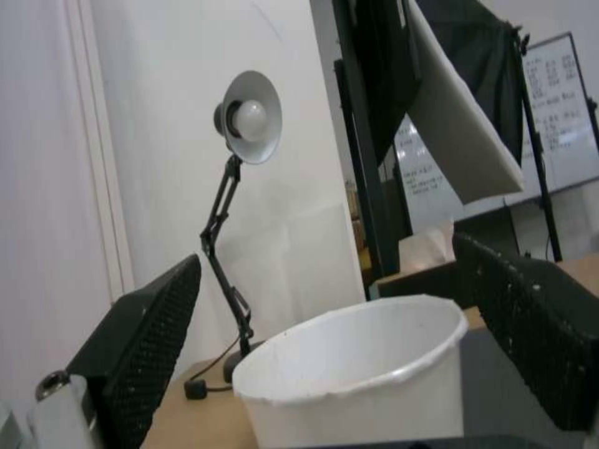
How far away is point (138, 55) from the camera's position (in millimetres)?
921

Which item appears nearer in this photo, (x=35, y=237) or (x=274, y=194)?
(x=35, y=237)

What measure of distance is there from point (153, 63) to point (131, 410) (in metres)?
1.032

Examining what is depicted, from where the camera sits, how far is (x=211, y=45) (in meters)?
0.913

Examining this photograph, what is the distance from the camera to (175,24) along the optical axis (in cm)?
92.0

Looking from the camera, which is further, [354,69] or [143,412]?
[354,69]

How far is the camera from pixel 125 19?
36.16 inches

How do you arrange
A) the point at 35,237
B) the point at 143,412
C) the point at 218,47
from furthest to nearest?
1. the point at 218,47
2. the point at 35,237
3. the point at 143,412

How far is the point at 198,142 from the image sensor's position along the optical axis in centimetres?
91.1

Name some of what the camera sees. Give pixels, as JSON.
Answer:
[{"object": "white round container", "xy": [355, 367]}, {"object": "desk lamp", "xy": [253, 121]}]

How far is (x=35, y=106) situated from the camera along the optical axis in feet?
2.644

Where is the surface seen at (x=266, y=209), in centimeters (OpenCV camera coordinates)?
(-9.9, -3.2, 92.5)

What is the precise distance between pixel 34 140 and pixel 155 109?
0.308 m

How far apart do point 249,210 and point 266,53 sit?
354 mm

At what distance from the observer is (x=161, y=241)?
0.916m

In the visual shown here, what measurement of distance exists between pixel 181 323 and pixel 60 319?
80.1 centimetres

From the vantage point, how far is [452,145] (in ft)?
3.265

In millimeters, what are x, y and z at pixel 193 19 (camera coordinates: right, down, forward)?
(-321, -464, 916)
